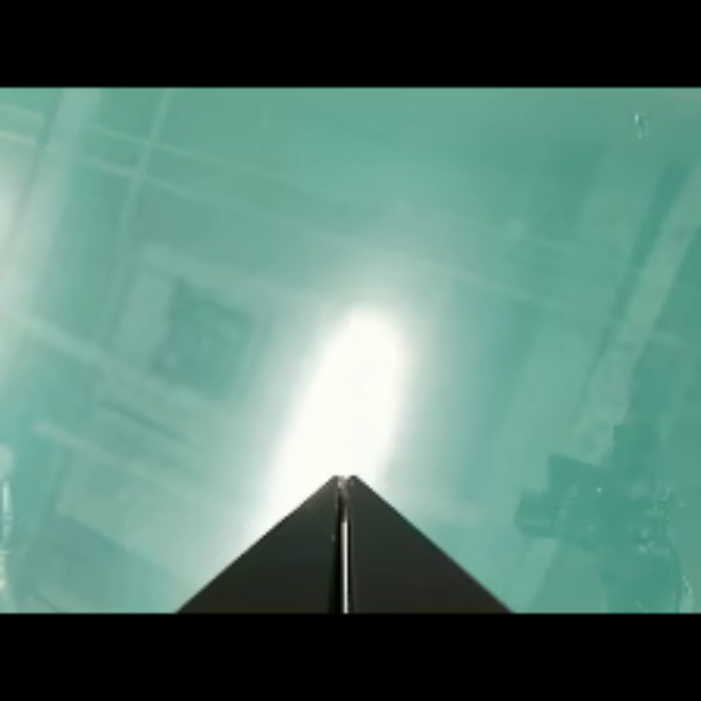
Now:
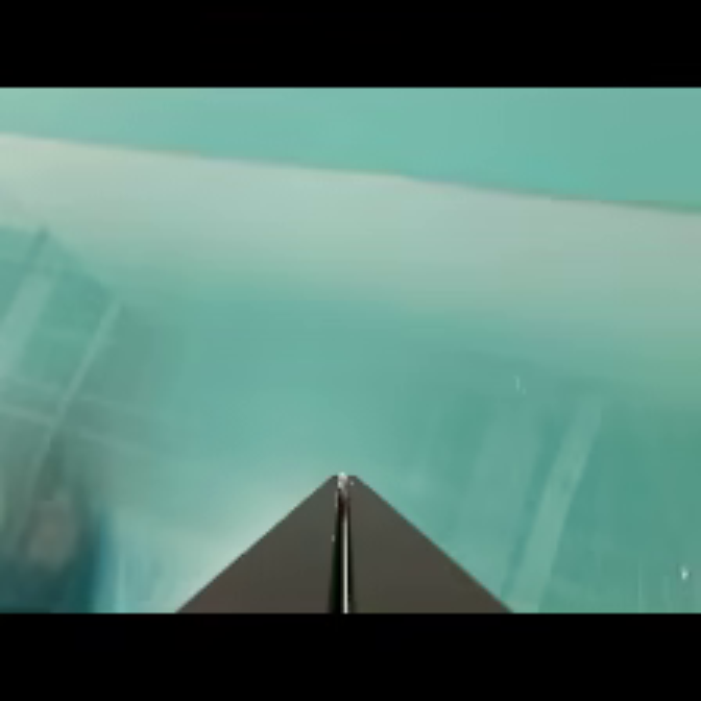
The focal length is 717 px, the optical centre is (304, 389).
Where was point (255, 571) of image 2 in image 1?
on the gripper
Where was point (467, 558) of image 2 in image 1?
[533, 370]
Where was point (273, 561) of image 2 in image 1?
on the gripper
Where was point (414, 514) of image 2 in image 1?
[468, 315]
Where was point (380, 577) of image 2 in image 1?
on the gripper
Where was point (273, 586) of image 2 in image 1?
on the gripper
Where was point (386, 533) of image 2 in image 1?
on the gripper
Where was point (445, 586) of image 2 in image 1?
on the gripper
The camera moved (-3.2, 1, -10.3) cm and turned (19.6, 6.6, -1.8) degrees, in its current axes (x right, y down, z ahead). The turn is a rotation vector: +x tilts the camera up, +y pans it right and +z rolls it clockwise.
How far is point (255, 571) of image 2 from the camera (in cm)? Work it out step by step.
Same point in image 1: it moves with the camera, so can't triangulate
Depth by eye ~ 11.6 cm
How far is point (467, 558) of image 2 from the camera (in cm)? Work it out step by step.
Same point in image 1: (533, 370)
Lens distortion: small
Without the rotation = (533, 370) rotated by (-19.6, -6.6, 1.8) degrees = (450, 626)
Parallax in y = 626 - 558 = 68 px
Pixels from centre = 626 - 389 = 237 px
Depth = (focal length * move down - pixels from centre * move ahead) / parallax = (717 * 1 - 237 * (-10.3)) / 68 = (717 - (-2441.1)) / 68 = 3158.1 / 68 = 46.4 cm
